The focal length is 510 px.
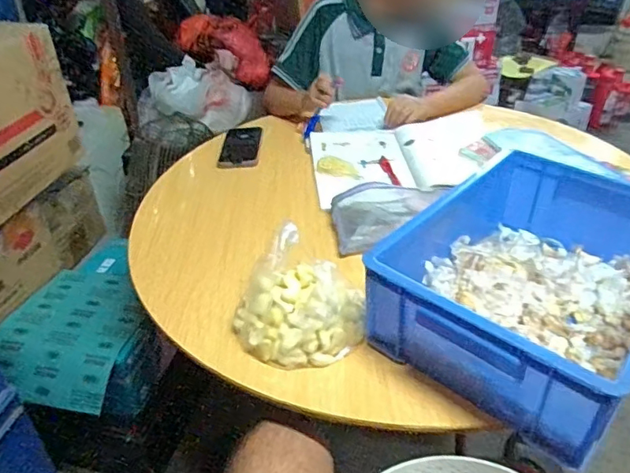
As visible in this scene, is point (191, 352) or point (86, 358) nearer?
point (191, 352)

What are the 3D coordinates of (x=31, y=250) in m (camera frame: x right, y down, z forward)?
(-0.509, 0.026, 0.930)

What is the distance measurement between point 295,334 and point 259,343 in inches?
1.67

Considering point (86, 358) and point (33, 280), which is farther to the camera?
point (33, 280)

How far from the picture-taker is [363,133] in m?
1.08

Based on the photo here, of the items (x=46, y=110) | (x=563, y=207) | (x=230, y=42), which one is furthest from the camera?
(x=230, y=42)

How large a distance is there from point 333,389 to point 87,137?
4.007 feet

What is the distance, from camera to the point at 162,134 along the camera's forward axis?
145.7 centimetres

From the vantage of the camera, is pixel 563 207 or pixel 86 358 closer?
pixel 563 207

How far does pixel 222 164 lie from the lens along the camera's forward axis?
1.01m

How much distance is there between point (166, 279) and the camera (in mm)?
736

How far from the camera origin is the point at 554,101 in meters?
2.39

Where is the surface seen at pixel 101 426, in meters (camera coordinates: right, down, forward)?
(-0.383, 0.339, 0.922)

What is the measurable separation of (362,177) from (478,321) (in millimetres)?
490

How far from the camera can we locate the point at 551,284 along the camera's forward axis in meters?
0.63

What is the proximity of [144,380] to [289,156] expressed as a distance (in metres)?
0.50

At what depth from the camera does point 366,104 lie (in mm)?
1273

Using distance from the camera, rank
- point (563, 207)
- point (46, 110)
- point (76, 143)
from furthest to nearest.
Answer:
point (76, 143), point (46, 110), point (563, 207)

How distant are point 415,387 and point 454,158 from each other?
522 millimetres

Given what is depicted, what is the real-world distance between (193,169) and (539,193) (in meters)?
0.62

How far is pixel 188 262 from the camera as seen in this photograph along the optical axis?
0.77 metres

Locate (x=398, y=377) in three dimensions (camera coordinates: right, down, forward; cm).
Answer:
(9.3, 15.7, 56.6)

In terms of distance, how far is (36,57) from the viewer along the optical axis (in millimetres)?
902
